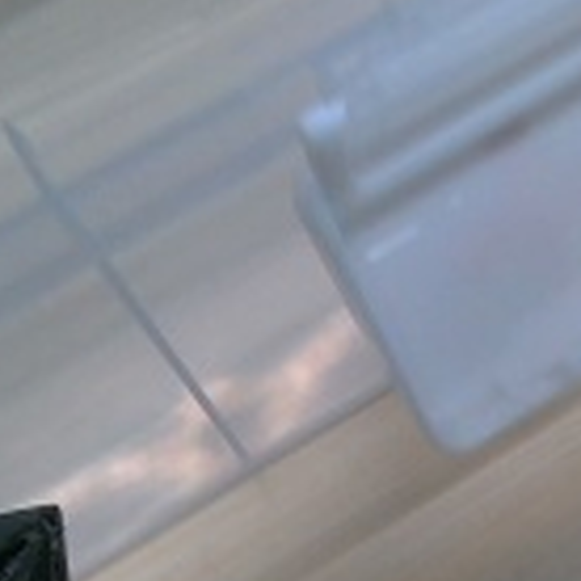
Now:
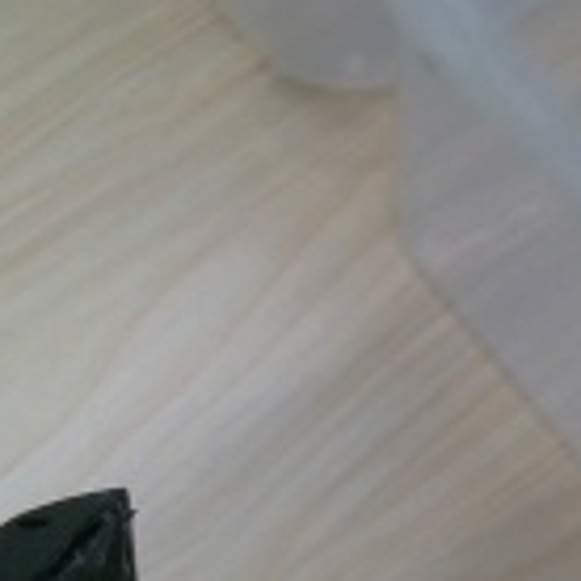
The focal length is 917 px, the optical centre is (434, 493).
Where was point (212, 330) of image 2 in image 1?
out of view
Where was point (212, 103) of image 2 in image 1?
out of view
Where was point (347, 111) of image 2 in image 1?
out of view
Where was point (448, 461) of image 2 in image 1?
out of view
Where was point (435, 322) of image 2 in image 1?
out of view
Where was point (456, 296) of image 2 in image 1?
out of view
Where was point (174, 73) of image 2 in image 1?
out of view
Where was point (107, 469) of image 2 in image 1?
out of view
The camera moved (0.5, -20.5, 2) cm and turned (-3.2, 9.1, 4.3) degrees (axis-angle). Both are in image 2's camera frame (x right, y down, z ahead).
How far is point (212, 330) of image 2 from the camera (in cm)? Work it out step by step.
Match in image 1: out of view, so can't triangulate
Depth by eye ~ 24.1 cm
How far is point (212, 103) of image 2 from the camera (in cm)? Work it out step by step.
Match in image 1: out of view, so can't triangulate
Depth by eye ~ 26.1 cm
